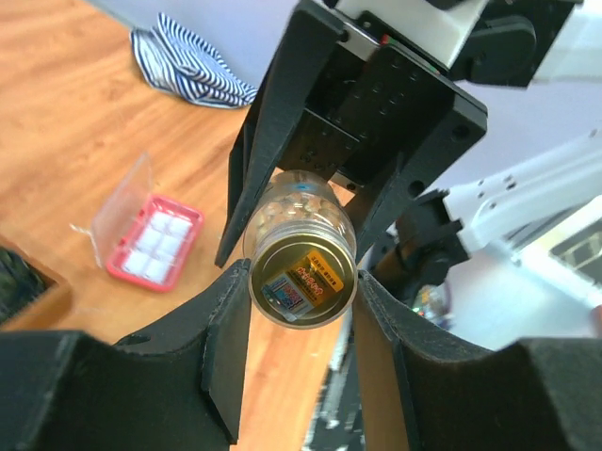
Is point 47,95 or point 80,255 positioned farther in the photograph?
point 47,95

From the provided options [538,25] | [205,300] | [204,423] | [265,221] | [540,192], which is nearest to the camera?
[204,423]

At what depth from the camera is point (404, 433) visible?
6.2cm

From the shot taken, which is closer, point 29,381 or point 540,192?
point 29,381

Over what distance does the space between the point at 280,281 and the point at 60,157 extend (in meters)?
0.407

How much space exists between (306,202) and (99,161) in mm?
383

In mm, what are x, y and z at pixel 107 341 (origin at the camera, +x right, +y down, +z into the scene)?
(-170, 102, 323)

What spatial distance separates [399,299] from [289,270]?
1.228 feet

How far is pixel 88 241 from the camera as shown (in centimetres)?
37.4

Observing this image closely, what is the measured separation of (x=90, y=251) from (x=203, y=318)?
1.099ft

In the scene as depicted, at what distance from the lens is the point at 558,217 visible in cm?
66.4

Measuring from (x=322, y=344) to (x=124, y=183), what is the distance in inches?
10.40

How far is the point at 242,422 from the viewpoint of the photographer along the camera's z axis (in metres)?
0.093

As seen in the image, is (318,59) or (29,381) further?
(318,59)

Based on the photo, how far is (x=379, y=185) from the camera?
188mm

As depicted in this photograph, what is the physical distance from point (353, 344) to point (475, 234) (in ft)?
0.603

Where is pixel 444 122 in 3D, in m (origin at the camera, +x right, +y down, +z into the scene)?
(0.063, -0.045, 0.162)

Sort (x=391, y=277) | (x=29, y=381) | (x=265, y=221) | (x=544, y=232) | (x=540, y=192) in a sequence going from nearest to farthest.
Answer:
1. (x=29, y=381)
2. (x=265, y=221)
3. (x=540, y=192)
4. (x=391, y=277)
5. (x=544, y=232)

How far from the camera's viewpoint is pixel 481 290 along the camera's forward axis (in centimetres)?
60.2

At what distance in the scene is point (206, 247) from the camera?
1.407 ft

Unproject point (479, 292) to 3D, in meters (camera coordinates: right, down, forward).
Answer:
(0.293, 0.110, 0.596)

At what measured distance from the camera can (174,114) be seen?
551 mm

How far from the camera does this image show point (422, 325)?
86 mm
